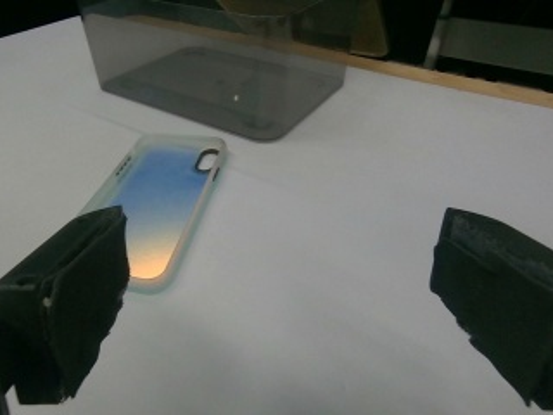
**Depth reading at the point at 455,363?**
Looks like 17.7cm.

**I want to know how far the point at 61,256 is from the camera.**
Maybe 6.4cm.

**Can you see whether the point at 448,158 or the point at 374,256 is farther from the camera?**
The point at 448,158 is farther.

**ok so the point at 118,372 and the point at 313,30, which one is further away from the camera in this shot**
The point at 313,30 is the more distant one.

**Could you work out the distance between the point at 61,256 and the point at 313,30?**
approx 28.9cm

**In this picture, how far from the camera is the point at 344,153?**
30.9cm.

